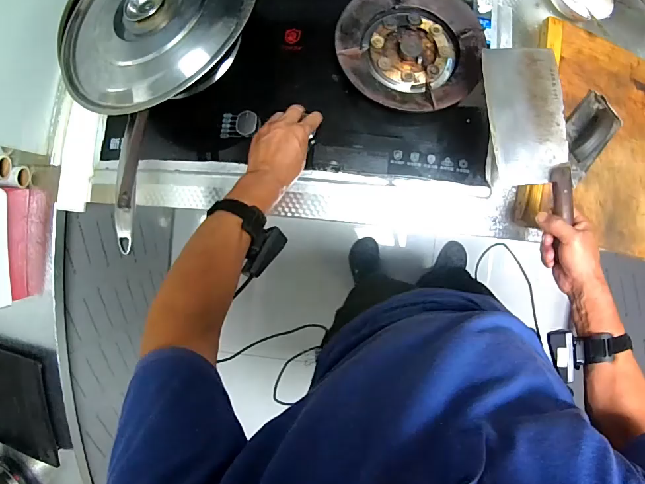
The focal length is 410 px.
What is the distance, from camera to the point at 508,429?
0.766 feet

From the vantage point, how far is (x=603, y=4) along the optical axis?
54.2cm

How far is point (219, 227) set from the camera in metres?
0.43

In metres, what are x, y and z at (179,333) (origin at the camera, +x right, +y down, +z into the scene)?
(-0.133, 0.081, 0.349)

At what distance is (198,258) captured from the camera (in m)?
0.40

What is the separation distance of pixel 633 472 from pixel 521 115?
0.44 metres

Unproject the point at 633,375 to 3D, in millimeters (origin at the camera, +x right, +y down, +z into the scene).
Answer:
(358, 158, 353)

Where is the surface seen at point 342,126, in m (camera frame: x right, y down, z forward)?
(0.030, -0.186, 0.640)

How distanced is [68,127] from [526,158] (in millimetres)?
815

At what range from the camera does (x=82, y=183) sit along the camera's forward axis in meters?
0.68

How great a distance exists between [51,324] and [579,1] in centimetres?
123.4

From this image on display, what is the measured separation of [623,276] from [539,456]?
115.2cm

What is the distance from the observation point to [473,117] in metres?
0.63

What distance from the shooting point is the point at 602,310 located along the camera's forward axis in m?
0.41

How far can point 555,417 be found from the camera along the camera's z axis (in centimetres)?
24.3

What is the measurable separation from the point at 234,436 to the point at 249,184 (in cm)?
31.7

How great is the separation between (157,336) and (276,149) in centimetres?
29.1

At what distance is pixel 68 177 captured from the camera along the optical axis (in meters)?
0.68
